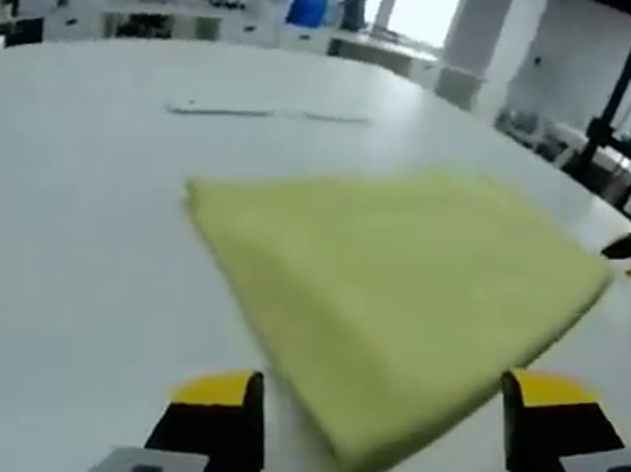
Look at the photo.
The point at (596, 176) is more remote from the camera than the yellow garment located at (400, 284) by 54.9 inches.
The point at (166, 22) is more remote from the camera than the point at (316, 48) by 60.4 inches.
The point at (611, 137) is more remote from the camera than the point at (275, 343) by 18.7 inches.
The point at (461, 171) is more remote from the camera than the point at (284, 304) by 9.8 inches.
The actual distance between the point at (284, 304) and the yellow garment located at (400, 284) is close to 3.1 inches.
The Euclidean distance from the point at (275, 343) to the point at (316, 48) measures 98.4 inches.
